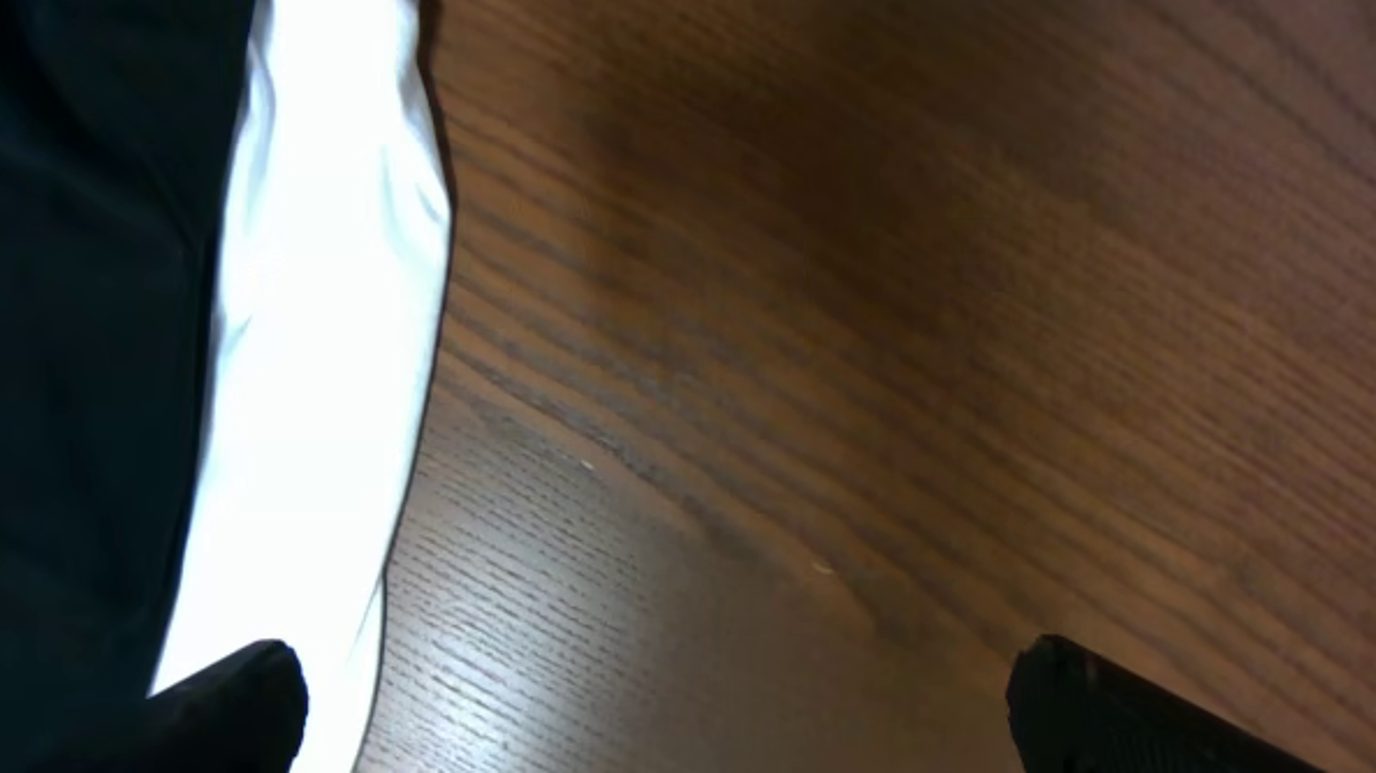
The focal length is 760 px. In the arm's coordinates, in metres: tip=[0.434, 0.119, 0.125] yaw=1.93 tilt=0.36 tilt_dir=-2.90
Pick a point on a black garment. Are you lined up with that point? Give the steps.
Black garment: at (77, 86)
Going straight down, the gripper lands at: (637, 481)
Gap right in the image: about -0.146 m
Gap up in the image: about 0.107 m
Image right, in the arm's axes = (cos(yaw), sin(yaw)) = (cos(1.93), sin(1.93)) = (-0.352, 0.936)
Image up, in the arm's axes = (-sin(yaw), cos(yaw)) = (-0.936, -0.352)
Move = gap right * image right + gap up * image up = -0.146 * (-0.352, 0.936) + 0.107 * (-0.936, -0.352) = (-0.049, -0.174) m
Target = tip + move = (0.434, 0.119) + (-0.049, -0.174) = (0.385, -0.055) m
Length of the move = sqrt((-0.049)^2 + (-0.174)^2) = 0.181 m
Lined up (within 0.02 m)? 0.181 >= 0.02, so no
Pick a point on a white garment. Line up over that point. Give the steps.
White garment: at (334, 258)
Going straight down, the gripper lands at: (637, 481)
Gap right in the image: about -0.086 m
Gap up in the image: about 0.065 m
Image right, in the arm's axes = (cos(yaw), sin(yaw)) = (cos(1.93), sin(1.93)) = (-0.352, 0.936)
Image up, in the arm's axes = (-sin(yaw), cos(yaw)) = (-0.936, -0.352)
Move = gap right * image right + gap up * image up = -0.086 * (-0.352, 0.936) + 0.065 * (-0.936, -0.352) = (-0.031, -0.103) m
Target = tip + move = (0.434, 0.119) + (-0.031, -0.103) = (0.403, 0.016) m
Length of the move = sqrt((-0.031)^2 + (-0.103)^2) = 0.108 m
Already lined up (within 0.02 m)? 0.108 >= 0.02, so no
